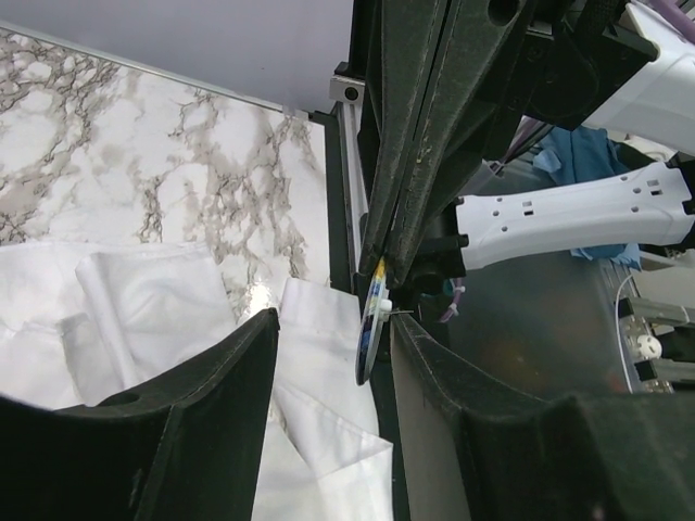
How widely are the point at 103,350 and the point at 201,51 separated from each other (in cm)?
41.2

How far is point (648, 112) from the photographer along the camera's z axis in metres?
0.257

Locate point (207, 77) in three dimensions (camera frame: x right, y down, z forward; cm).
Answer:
(-19.6, -25.9, 58.2)

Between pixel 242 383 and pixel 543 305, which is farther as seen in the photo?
pixel 543 305

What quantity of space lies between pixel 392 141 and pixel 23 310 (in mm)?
383

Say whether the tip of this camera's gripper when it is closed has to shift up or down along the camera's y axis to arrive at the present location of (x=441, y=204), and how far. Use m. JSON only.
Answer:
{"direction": "up", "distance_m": 0.040}

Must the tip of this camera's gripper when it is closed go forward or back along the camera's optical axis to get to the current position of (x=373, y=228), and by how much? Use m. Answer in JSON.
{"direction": "back", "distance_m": 0.028}

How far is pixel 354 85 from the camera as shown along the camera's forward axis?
0.582 ft

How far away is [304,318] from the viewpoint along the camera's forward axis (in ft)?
1.535

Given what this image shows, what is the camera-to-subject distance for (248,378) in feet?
0.352

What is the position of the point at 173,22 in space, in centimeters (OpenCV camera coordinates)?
(-21.7, -29.9, 51.6)

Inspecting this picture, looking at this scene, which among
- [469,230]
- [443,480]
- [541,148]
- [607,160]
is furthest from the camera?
[541,148]

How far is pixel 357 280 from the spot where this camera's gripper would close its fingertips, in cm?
38.0

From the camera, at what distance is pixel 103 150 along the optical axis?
45.4cm

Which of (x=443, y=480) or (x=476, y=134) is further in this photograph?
(x=476, y=134)

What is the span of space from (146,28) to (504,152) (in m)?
0.524

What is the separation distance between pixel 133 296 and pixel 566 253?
26.77 inches

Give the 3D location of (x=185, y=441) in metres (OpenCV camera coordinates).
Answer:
(-0.027, 0.028, 0.068)

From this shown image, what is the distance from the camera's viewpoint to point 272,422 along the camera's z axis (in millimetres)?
384

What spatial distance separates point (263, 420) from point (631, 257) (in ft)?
2.876

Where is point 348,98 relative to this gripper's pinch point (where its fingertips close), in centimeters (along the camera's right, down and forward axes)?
(0.5, -9.1, 3.4)

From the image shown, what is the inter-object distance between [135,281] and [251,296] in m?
0.114

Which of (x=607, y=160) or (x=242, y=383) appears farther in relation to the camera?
(x=607, y=160)

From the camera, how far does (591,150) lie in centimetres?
77.4

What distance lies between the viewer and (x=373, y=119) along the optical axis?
17.2cm

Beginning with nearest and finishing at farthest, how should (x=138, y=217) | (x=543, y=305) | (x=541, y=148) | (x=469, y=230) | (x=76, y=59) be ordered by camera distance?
(x=469, y=230)
(x=138, y=217)
(x=76, y=59)
(x=543, y=305)
(x=541, y=148)

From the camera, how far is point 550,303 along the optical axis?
0.666m
